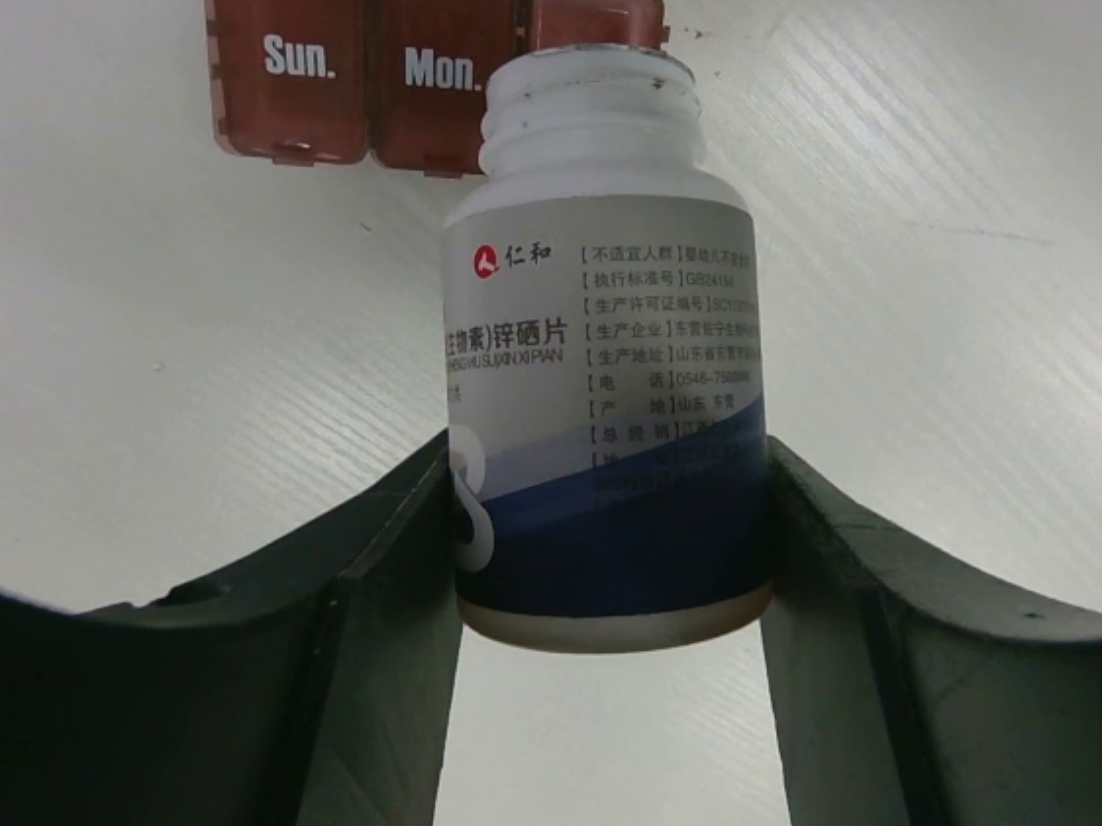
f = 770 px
- true width of the white pill bottle: 46 millimeters.
- closer to camera (the lid located at (285,10) vs the white pill bottle): The white pill bottle.
- the white pill bottle longest visible dimension: 84 millimeters.
